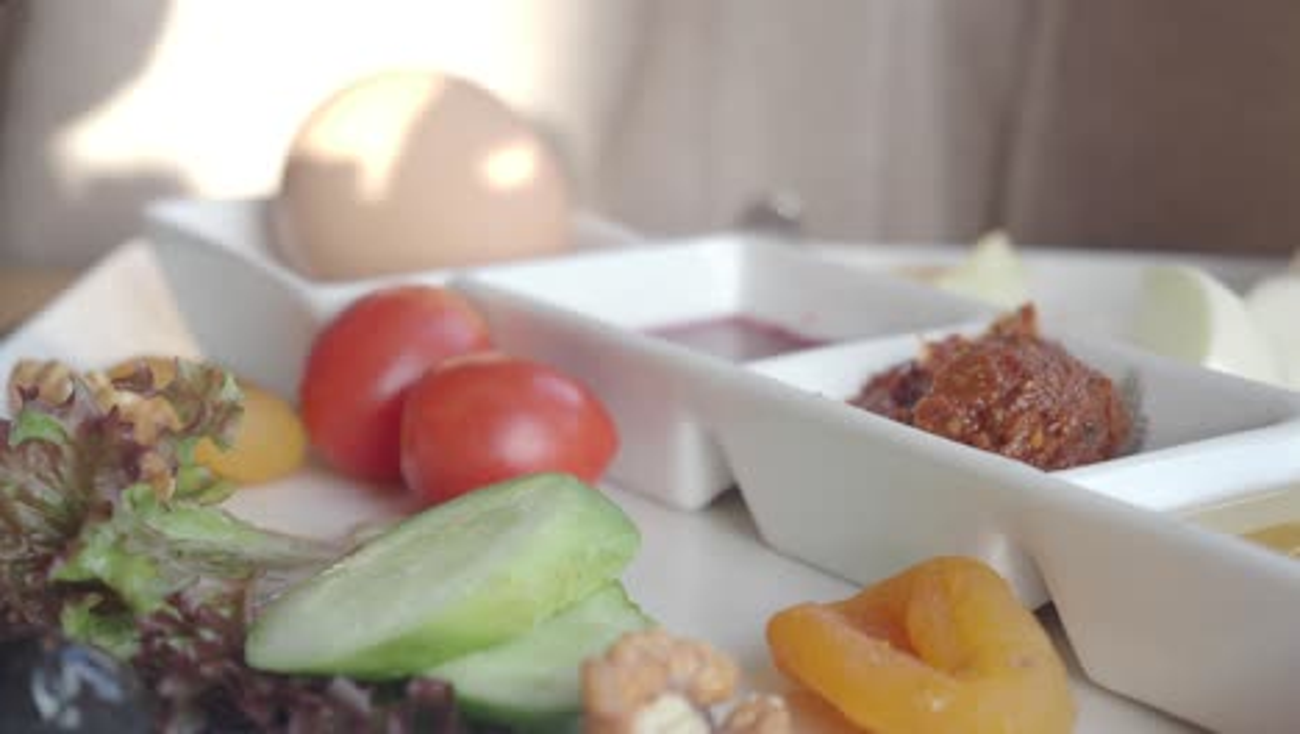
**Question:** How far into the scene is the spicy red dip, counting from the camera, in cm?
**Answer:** Approx. 39.8 cm

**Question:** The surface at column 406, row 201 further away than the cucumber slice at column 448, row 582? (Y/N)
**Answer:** Y

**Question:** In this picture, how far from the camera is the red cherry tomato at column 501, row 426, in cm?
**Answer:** Approx. 42.3 cm

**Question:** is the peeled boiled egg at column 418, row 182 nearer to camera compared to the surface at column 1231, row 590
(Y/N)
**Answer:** N

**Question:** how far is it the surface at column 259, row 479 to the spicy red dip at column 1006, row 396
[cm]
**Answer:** Approx. 13.0 cm

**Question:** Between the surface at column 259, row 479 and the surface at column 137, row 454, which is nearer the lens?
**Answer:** The surface at column 137, row 454

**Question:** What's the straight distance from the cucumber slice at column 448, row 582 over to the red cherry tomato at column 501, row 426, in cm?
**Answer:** Approx. 7.8 cm

